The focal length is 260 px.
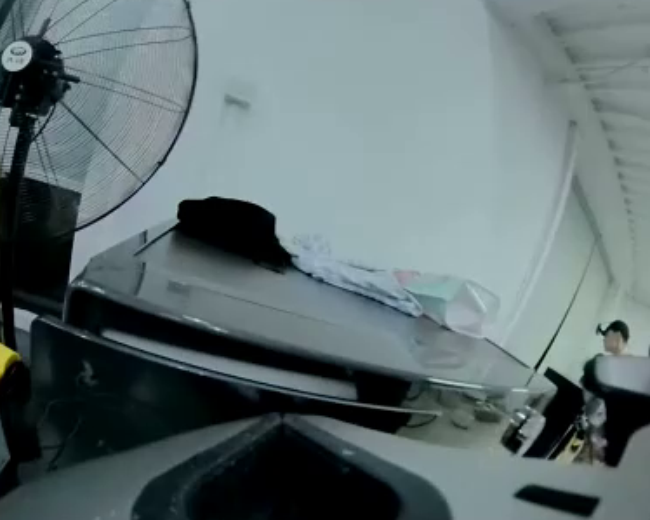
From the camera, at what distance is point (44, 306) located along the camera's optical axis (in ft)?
2.796

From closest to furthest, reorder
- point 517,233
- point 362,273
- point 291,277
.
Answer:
point 291,277 → point 362,273 → point 517,233

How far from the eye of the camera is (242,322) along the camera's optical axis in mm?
132

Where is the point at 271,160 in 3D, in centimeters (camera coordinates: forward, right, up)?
(83.6, -16.8, 33.2)

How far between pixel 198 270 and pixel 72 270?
2.809 ft

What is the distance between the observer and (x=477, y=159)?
1168 mm

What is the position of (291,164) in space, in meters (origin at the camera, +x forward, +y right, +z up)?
(0.862, -0.108, 0.325)

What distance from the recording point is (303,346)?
0.134 m

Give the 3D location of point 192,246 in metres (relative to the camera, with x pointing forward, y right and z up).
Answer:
(0.264, -0.145, 0.017)

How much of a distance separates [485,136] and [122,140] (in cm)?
145.9

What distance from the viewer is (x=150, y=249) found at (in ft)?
0.622

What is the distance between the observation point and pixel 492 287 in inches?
56.96

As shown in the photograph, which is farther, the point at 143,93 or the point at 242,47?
the point at 242,47

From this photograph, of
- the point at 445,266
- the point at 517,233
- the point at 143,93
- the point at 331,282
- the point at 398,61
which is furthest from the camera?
the point at 517,233

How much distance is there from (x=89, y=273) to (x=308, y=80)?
942 mm

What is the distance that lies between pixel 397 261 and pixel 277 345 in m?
1.042

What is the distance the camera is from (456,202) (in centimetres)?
117.0

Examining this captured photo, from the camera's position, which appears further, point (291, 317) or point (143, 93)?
point (143, 93)

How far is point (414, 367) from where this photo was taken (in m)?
0.163

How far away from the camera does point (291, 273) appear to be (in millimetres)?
320

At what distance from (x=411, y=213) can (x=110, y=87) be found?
1093 millimetres

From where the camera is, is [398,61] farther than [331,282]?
Yes

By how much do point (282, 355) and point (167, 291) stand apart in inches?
2.88
